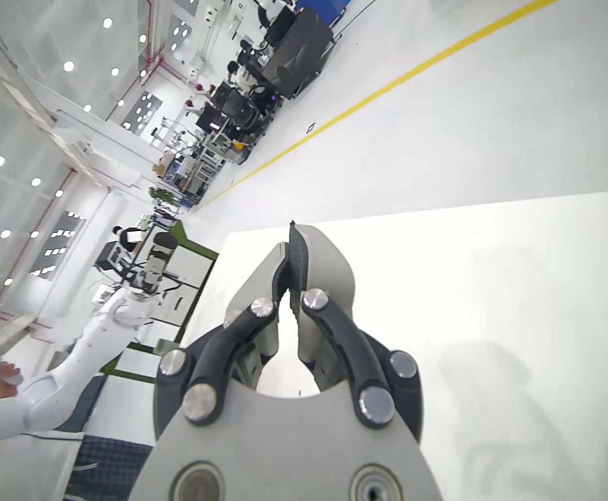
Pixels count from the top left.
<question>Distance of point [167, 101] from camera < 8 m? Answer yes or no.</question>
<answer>Yes.</answer>
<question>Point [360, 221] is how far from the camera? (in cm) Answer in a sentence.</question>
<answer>From where the picture was taken, point [360, 221] is about 35.2 cm away.</answer>
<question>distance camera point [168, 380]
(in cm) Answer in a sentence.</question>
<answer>The distance from the camera to point [168, 380] is 6.4 cm.</answer>
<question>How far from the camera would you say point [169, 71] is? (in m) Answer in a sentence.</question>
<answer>Measured from the camera, point [169, 71] is 4.691 m away.</answer>
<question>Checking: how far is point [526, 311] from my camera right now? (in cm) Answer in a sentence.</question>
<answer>Along the camera's viewing axis, point [526, 311] is 16.3 cm out.</answer>
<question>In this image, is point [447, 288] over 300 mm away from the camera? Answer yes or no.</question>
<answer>No.</answer>
